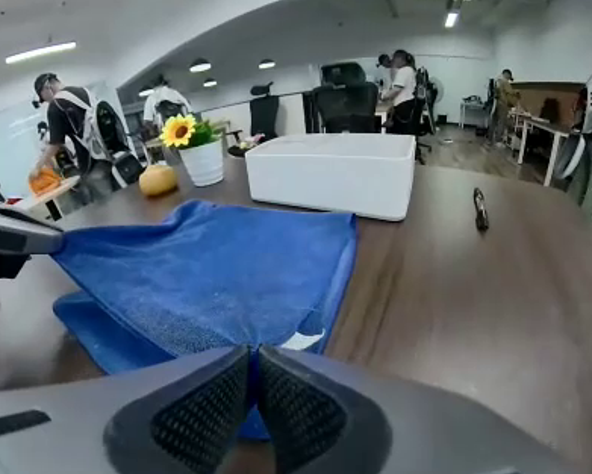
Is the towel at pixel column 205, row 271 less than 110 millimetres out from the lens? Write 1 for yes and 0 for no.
0
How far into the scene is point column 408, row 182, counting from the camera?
27.9 centimetres
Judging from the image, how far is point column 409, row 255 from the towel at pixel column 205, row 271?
21.5 centimetres
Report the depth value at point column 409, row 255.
24.4 centimetres
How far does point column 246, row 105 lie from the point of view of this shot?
269.7 centimetres
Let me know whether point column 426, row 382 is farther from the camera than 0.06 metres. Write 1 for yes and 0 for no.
1
